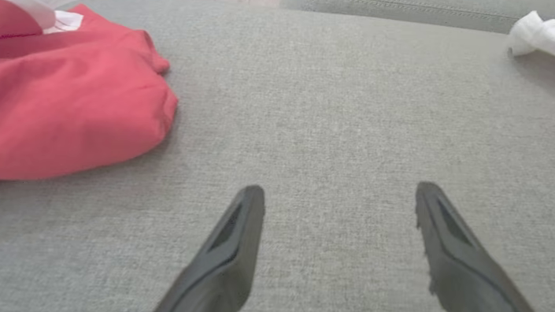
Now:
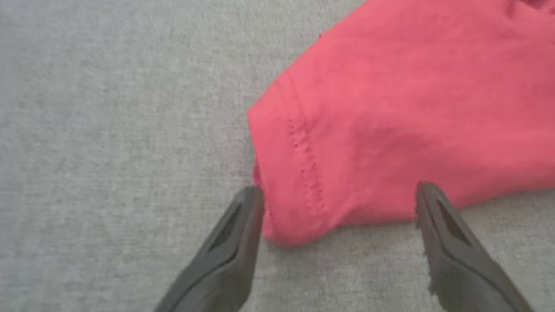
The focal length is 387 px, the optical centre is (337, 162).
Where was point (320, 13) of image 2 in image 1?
[430, 90]
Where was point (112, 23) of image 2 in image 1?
[289, 96]
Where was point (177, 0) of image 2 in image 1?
[328, 80]
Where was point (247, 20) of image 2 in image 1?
[378, 95]
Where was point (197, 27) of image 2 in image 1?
[345, 100]
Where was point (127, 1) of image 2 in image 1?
[295, 80]
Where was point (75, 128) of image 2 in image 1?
[281, 167]
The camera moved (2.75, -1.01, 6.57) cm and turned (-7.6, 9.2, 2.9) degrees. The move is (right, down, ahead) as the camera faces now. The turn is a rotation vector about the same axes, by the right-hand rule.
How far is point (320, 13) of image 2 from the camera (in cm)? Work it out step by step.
In image 1: (430, 90)
Lens distortion: small
Without the rotation = (430, 90) rotated by (7.6, -9.2, -2.9) degrees = (363, 34)
Parallax in x = 363 - 320 = 43 px
Pixels from centre = 363 - 337 = 26 px
Depth = (focal length * move right - pixels from centre * move ahead) / parallax = (387 * 2.75 - 26 * 6.57) / 43 = (1064.25 - 170.82) / 43 = 893.43 / 43 = 20.8 cm
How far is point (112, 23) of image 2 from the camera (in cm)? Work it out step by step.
In image 1: (289, 96)
Lens distortion: small
Without the rotation = (289, 96) rotated by (7.6, -9.2, -2.9) degrees = (216, 43)
Parallax in x = 216 - 112 = 104 px
Pixels from centre = 216 - 337 = -121 px
Depth = (focal length * move right - pixels from centre * move ahead) / parallax = (387 * 2.75 - (-121) * 6.57) / 104 = (1064.25 - (-794.97)) / 104 = 1859.22 / 104 = 17.9 cm
